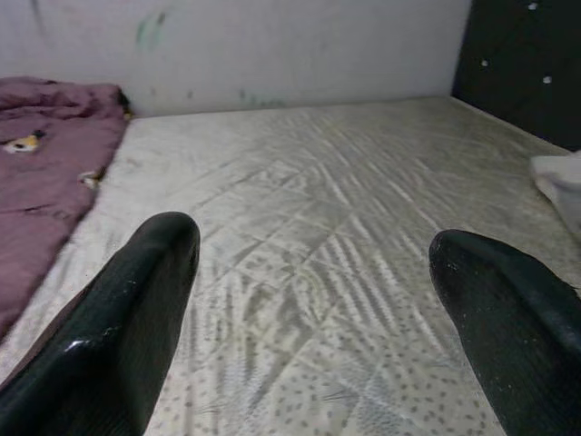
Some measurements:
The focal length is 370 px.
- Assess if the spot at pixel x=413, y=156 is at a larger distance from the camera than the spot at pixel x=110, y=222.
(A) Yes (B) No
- A
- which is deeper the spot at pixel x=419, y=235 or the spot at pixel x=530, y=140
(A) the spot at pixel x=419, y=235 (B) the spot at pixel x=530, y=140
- B
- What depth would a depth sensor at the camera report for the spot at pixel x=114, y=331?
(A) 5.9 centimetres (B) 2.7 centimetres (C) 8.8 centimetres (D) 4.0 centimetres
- A
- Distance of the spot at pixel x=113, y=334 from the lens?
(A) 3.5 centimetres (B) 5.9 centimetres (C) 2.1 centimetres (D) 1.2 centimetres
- B
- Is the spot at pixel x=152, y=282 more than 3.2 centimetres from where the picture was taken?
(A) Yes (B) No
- A
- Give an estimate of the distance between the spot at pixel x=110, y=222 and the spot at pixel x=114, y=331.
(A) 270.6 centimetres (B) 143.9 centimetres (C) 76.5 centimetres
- C
